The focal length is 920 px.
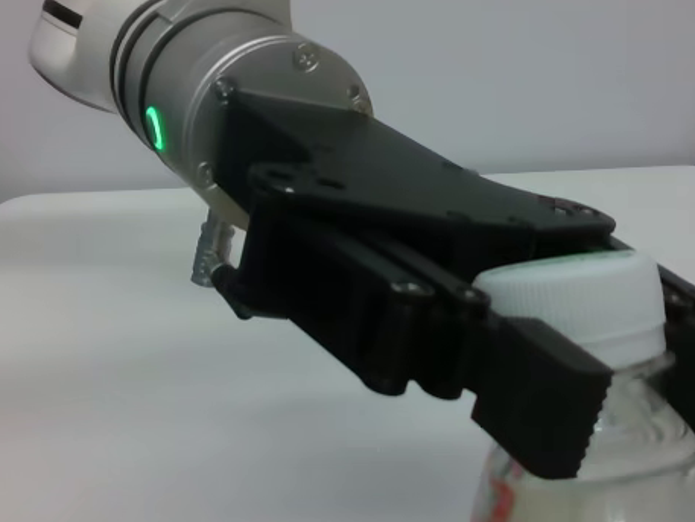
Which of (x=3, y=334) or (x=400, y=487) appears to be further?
(x=3, y=334)

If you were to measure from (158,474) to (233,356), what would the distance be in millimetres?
102

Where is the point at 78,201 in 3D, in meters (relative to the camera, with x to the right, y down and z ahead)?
(-0.208, -0.046, 0.729)

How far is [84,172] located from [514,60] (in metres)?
0.35

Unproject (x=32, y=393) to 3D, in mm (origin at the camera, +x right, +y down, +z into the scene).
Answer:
(-169, 71, 509)

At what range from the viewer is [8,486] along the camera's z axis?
443 millimetres

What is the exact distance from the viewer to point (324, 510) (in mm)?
425

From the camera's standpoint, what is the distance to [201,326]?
22.26 inches

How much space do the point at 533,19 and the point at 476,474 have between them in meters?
0.42

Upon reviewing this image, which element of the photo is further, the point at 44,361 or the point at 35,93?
the point at 35,93

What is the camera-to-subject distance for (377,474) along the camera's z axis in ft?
1.46

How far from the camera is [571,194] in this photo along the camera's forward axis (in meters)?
0.74

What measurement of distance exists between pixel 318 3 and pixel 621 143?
0.29 metres

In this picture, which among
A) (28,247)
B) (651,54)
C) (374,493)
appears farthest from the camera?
(651,54)

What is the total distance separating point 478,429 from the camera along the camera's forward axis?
1.555 feet

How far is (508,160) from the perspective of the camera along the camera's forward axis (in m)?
0.79

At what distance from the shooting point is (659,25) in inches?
29.71

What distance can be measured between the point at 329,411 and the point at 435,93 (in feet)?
1.14

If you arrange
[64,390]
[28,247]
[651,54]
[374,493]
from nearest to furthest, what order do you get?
[374,493] → [64,390] → [28,247] → [651,54]

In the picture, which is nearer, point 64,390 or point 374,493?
point 374,493

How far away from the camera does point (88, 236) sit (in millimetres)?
675

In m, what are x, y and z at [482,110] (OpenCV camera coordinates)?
(0.113, -0.126, 0.763)

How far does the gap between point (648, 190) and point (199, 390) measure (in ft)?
1.39
